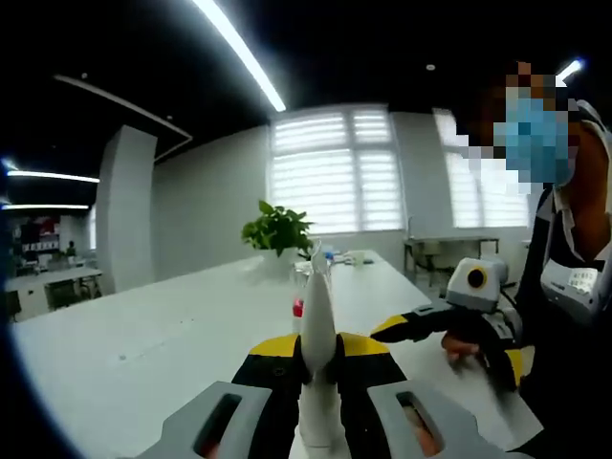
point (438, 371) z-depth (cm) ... 20.0
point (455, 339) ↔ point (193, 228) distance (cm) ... 345.4
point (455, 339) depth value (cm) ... 19.6
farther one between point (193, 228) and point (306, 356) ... point (193, 228)
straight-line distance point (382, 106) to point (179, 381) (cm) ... 326.0
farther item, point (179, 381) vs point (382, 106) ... point (382, 106)
